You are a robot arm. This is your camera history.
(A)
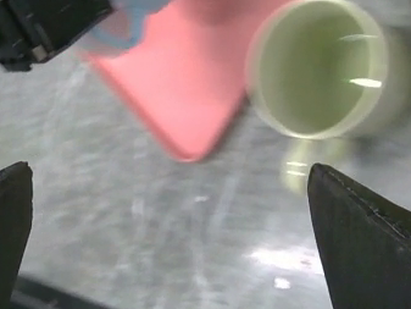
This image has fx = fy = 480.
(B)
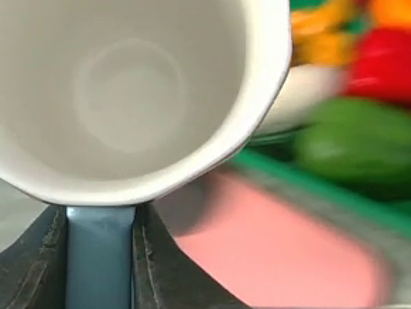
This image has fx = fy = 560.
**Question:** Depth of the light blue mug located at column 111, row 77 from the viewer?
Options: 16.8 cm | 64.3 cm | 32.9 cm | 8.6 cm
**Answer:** 16.8 cm

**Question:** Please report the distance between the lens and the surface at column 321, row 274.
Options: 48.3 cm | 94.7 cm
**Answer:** 48.3 cm

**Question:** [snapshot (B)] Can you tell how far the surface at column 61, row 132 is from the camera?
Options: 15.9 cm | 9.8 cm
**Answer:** 15.9 cm

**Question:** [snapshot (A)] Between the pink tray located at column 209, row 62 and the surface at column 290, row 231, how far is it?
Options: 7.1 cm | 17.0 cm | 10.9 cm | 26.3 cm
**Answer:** 17.0 cm

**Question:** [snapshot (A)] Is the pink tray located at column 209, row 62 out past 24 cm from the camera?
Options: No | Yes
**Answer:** Yes

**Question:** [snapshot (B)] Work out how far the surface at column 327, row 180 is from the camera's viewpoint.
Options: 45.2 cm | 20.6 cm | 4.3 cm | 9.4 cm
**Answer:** 45.2 cm

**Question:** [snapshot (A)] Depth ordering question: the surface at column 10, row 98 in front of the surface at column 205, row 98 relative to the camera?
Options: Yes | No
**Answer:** No

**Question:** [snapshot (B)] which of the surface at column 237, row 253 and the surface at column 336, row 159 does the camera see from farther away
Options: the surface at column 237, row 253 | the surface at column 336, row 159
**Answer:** the surface at column 237, row 253

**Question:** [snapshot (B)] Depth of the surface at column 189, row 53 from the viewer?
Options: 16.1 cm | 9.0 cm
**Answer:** 16.1 cm

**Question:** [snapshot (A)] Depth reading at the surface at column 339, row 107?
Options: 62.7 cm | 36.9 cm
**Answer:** 36.9 cm

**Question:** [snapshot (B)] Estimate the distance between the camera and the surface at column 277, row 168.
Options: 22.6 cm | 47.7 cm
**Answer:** 47.7 cm

